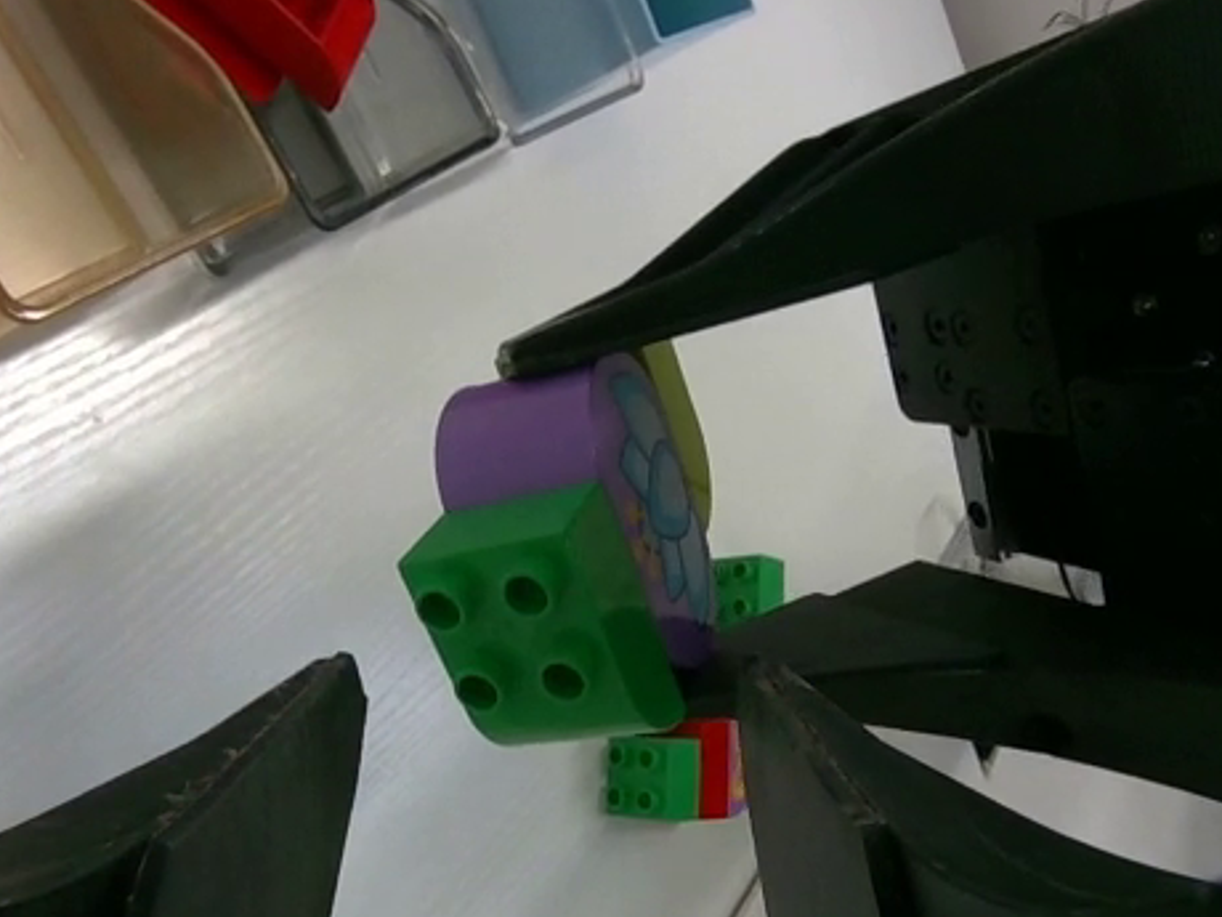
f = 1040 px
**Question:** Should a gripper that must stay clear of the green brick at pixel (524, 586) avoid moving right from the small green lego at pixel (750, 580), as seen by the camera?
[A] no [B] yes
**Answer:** A

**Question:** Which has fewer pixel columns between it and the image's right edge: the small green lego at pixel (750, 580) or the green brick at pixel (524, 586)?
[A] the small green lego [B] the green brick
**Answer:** A

